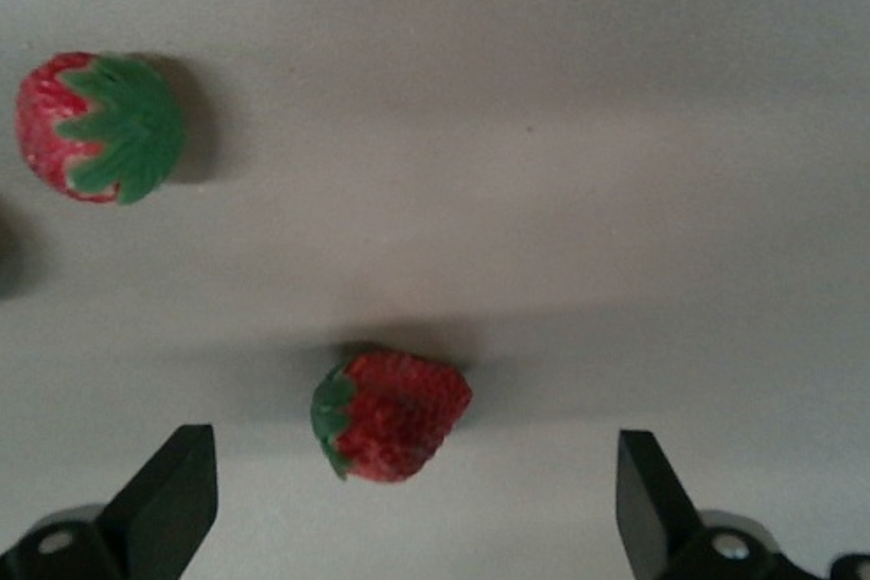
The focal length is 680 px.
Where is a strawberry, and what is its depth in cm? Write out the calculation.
Pixel: (386, 408)
Endpoints: (332, 463), (433, 362)
Span in pixels = √((433 − 332)² + (463 − 362)²) = 143 px
Actual span ≈ 3.4 cm
Depth = focal length × actual span ÷ span in pixels = 680 × 3.4 ÷ 143 = 16.2 cm
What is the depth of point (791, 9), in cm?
15.1
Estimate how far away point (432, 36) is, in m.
0.15
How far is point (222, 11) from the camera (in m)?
0.15
